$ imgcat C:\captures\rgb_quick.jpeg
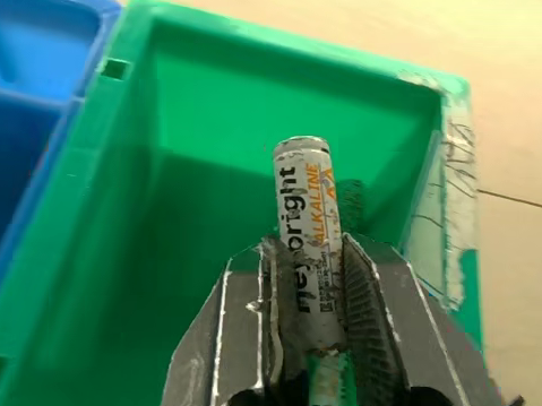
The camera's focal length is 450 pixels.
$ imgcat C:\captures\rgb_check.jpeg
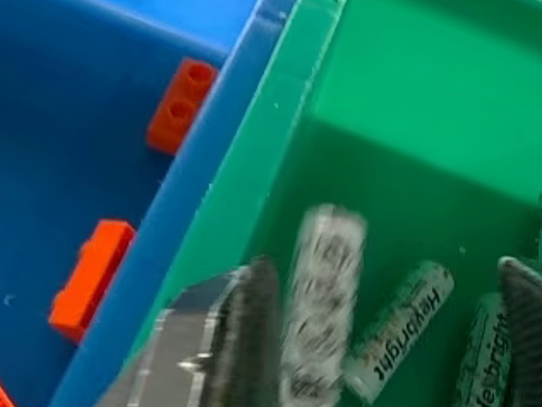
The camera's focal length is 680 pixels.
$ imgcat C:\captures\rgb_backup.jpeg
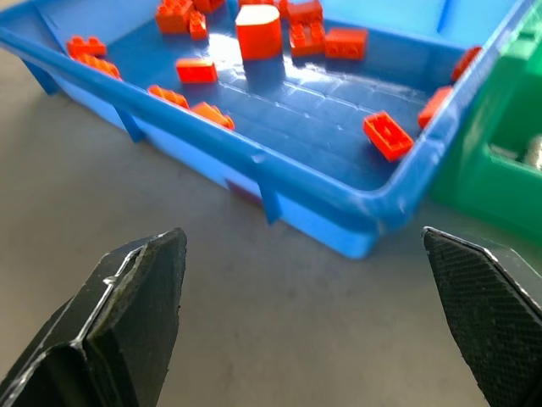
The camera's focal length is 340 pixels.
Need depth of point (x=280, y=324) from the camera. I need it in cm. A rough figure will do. 16cm.
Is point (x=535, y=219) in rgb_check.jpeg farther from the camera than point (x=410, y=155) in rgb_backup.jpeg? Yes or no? Yes.
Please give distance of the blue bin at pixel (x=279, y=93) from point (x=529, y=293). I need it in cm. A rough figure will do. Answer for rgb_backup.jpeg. 24cm.
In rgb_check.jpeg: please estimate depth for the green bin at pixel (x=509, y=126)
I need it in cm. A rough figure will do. 21cm.
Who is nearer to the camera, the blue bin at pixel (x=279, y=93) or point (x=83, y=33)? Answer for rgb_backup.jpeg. The blue bin at pixel (x=279, y=93).
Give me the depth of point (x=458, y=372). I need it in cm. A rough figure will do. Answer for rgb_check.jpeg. 20cm.
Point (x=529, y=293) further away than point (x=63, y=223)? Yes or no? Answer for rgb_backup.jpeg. No.
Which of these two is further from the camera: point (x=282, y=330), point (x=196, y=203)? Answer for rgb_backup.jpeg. Point (x=196, y=203).
